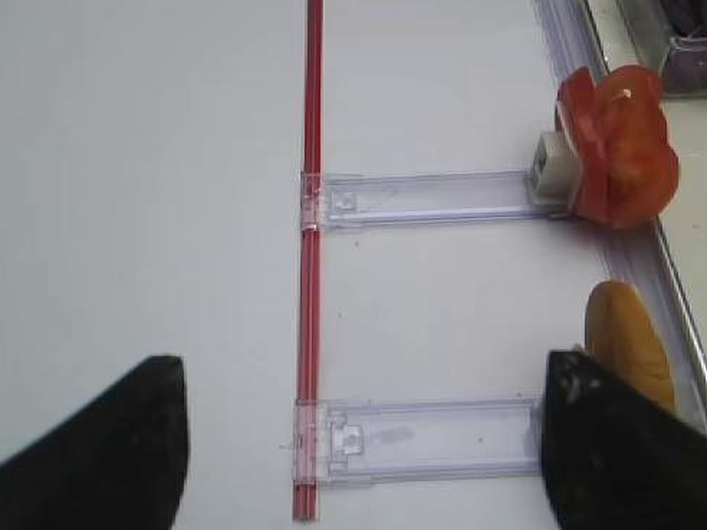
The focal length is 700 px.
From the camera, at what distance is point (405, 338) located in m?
0.366

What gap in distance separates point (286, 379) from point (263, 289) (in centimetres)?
5.5

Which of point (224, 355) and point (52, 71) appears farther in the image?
point (52, 71)

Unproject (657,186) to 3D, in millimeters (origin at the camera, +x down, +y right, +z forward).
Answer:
(-40, 152, 350)

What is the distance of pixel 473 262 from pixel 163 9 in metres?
0.305

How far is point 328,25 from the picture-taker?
0.497m

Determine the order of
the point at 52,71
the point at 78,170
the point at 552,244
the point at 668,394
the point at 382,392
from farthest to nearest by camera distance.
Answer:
the point at 52,71
the point at 78,170
the point at 552,244
the point at 382,392
the point at 668,394

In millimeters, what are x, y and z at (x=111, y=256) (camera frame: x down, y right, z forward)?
(-5, -137, 401)

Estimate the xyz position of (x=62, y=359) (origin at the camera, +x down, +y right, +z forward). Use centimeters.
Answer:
(4.9, -15.0, 36.9)

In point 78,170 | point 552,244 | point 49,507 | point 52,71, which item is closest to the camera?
point 49,507

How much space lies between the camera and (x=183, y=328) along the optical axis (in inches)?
14.77

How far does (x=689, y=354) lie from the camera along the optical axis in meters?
0.352

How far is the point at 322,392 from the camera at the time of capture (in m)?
0.352

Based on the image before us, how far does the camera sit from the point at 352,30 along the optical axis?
492 mm

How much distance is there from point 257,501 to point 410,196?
0.189m

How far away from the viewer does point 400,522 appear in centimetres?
32.0

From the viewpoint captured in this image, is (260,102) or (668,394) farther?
(260,102)

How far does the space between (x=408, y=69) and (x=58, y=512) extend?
0.429m

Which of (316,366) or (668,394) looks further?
(316,366)

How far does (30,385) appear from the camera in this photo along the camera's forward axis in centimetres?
36.2

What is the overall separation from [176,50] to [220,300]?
8.14 inches

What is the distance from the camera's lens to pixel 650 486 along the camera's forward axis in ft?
0.271

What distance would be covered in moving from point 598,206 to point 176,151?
9.98 inches
